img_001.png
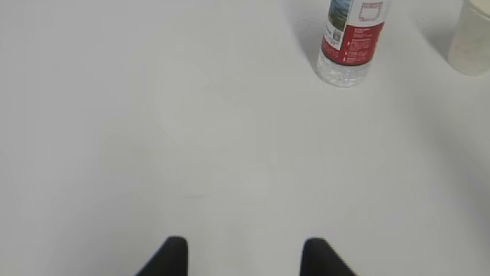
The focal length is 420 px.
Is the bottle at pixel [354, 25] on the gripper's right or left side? Right, as far as I can tell.
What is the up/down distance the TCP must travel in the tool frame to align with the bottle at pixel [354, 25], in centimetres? It's 3.1cm up.
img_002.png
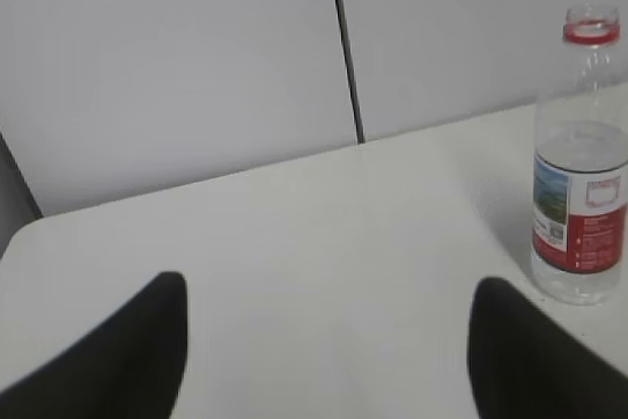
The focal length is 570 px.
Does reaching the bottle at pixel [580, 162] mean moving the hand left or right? My answer: right.
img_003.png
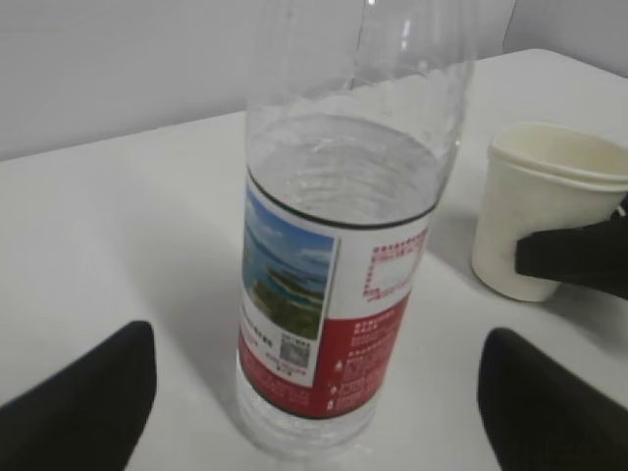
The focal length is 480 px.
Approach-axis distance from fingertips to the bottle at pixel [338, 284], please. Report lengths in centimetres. Something like 1.8cm.
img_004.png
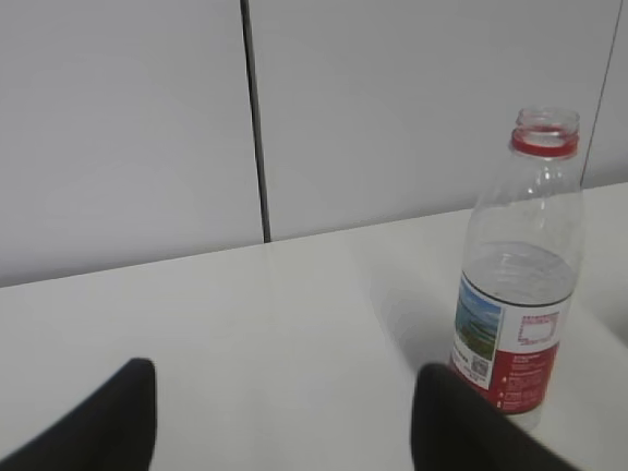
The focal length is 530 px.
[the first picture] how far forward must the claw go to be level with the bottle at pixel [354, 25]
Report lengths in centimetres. 34.3cm in the pointing direction.
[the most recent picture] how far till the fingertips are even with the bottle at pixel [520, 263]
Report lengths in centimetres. The bottle at pixel [520, 263] is 16.5cm ahead.
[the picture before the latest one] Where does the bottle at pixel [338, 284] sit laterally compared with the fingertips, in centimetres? Just about 0.5cm right.
